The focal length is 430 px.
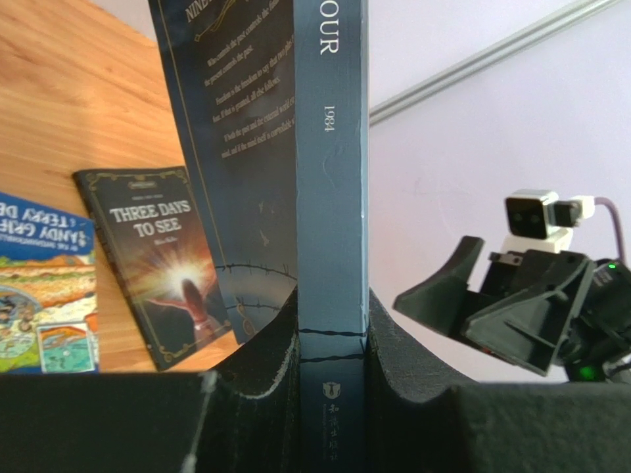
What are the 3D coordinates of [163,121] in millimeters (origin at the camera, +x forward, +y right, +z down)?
(571, -199, -150)

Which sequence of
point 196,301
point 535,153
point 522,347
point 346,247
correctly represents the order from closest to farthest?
point 346,247 → point 522,347 → point 196,301 → point 535,153

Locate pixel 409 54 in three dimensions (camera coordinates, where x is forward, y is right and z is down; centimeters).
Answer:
(84.9, 18.9, -36.5)

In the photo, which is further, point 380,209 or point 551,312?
point 380,209

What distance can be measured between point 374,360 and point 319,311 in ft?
0.065

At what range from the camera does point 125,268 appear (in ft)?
1.375

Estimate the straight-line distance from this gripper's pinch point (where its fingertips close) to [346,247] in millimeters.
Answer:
52

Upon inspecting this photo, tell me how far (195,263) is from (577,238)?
0.701 metres

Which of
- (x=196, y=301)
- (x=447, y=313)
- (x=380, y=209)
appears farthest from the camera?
(x=380, y=209)

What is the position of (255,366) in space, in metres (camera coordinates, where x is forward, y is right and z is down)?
(0.081, -0.011, 0.025)

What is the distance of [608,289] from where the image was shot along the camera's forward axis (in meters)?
0.370

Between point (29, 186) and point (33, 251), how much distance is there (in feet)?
0.252

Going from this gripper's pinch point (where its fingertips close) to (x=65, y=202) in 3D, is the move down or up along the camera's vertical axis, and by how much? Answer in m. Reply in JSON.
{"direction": "up", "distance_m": 0.052}

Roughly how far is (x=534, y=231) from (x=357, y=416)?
343mm

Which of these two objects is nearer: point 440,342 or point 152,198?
point 152,198

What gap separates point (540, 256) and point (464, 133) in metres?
0.608

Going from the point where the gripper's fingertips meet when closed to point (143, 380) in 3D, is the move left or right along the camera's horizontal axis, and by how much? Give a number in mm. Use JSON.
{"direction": "left", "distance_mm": 21}

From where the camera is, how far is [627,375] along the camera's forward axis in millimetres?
385

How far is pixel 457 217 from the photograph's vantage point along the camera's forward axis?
889mm

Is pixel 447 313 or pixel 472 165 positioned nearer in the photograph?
pixel 447 313

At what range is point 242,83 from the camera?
0.166m

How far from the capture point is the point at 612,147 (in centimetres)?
77.3

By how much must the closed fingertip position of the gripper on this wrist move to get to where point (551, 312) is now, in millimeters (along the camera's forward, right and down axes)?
(170, 175, 38)

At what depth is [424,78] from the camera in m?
0.925

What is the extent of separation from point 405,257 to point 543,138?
36.7cm

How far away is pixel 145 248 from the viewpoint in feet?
1.471

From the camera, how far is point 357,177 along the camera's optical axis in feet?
0.326
